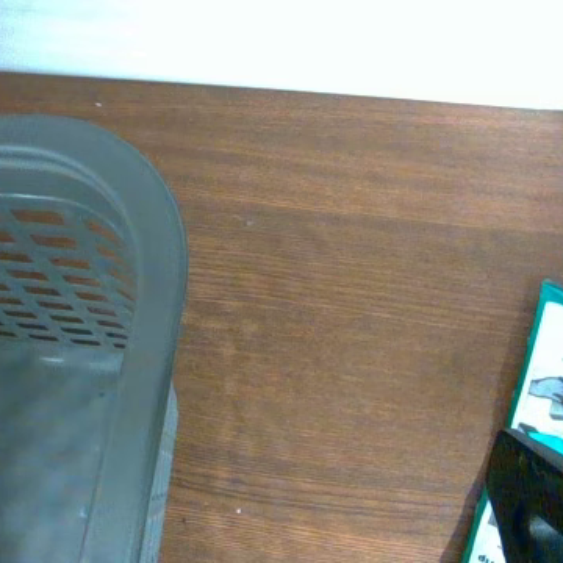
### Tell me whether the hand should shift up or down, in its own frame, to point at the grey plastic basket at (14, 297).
down

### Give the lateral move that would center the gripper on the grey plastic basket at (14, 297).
15.7 cm to the left

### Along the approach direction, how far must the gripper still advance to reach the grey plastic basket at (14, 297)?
about 23.9 cm

